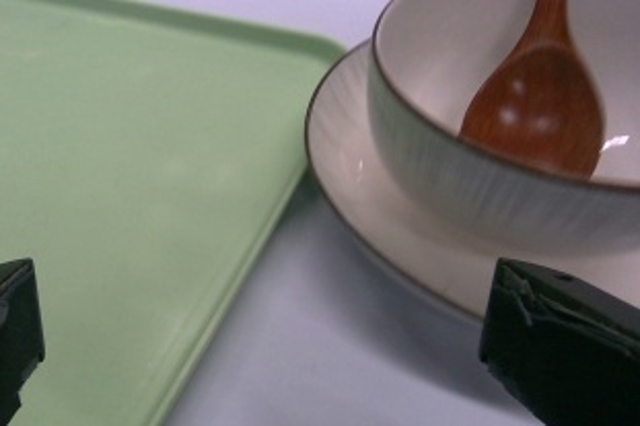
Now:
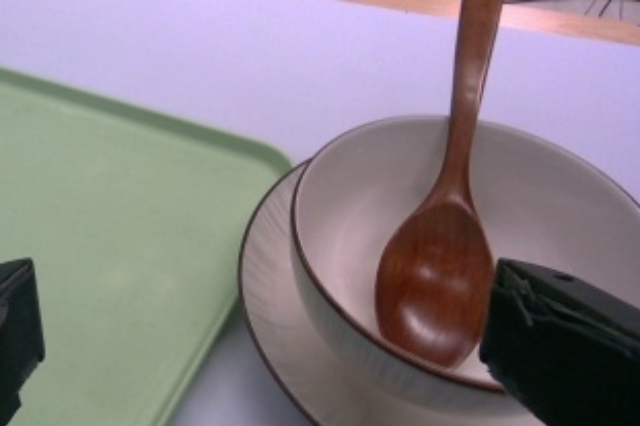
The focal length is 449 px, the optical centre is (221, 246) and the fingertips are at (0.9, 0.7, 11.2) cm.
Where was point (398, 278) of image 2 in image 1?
[487, 134]
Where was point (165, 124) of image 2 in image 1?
[207, 26]
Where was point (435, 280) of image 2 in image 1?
[532, 128]
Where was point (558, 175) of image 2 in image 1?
out of view
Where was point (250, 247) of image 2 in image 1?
[314, 123]
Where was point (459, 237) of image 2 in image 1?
[558, 80]
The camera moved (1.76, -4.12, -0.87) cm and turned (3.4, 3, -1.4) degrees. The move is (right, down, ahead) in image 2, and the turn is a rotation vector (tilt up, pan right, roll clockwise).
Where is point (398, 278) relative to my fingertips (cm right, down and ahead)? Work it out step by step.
Same point in image 1: (487, 134)
Lens distortion: small
With the camera's turn undone = (487, 134) rotated by (-3.4, -3, 1.4) degrees = (455, 171)
Parallax in y = 171 - 278 = -107 px
Pixels from centre = 171 - 246 = -75 px
Depth = (focal length * move down - pixels from centre * move ahead) / parallax = (449 * (-4.12) - (-75) * (-0.87)) / (-107) = (-1849.88 - 65.25) / (-107) = -1915.13 / (-107) = 17.9 cm
Right of the camera = (x - centre x) * depth / focal length = (398 - 221) * 17.9 / 449 = 7.1 cm
Down from the camera = (y - centre y) * depth / focal length = (278 - 246) * 17.9 / 449 = 1.3 cm
Offset = (right, down, depth) - fingertips = (7.1, 1.3, 17.9) - (0.9, 0.7, 11.2) = (6.2, 0.6, 6.7) cm
Between the fingers? no
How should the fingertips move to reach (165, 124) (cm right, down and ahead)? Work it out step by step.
Same point in image 1: (207, 26)
Lens distortion: small
With the camera's turn undone = (207, 26) rotated by (-3.4, -3, 1.4) degrees = (189, 57)
Parallax in y = 57 - 124 = -67 px
Pixels from centre = 57 - 246 = -189 px
Depth = (focal length * move down - pixels from centre * move ahead) / parallax = (449 * (-4.12) - (-189) * (-0.87)) / (-67) = (-1849.88 - 164.43) / (-67) = -2014.31 / (-67) = 30.1 cm
Right of the camera = (x - centre x) * depth / focal length = (165 - 221) * 30.1 / 449 = -3.8 cm
Down from the camera = (y - centre y) * depth / focal length = (124 - 246) * 30.1 / 449 = -8.2 cm
Offset = (right, down, depth) - fingertips = (-3.8, -8.2, 30.1) - (0.9, 0.7, 11.2) = (-4.7, -8.9, 18.9) cm
Between the fingers? no
